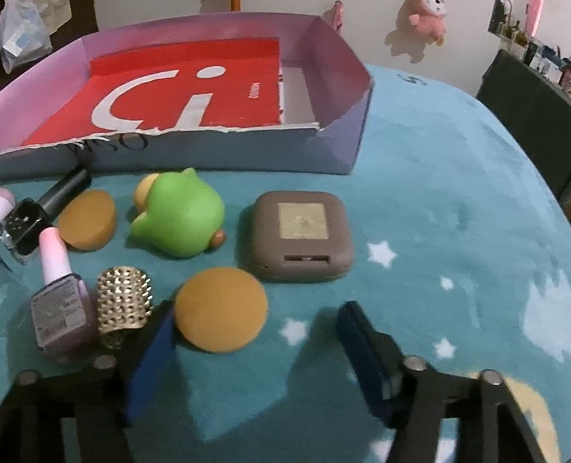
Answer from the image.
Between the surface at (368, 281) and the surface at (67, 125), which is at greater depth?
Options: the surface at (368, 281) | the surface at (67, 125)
the surface at (67, 125)
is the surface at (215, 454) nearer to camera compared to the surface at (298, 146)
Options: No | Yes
Yes
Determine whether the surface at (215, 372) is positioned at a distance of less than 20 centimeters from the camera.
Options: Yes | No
Yes
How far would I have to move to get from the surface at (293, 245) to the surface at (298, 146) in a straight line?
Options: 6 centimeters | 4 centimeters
6 centimeters
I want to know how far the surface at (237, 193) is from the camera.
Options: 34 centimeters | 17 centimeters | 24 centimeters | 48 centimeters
17 centimeters
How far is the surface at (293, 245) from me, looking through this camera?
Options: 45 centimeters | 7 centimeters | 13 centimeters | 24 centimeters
13 centimeters
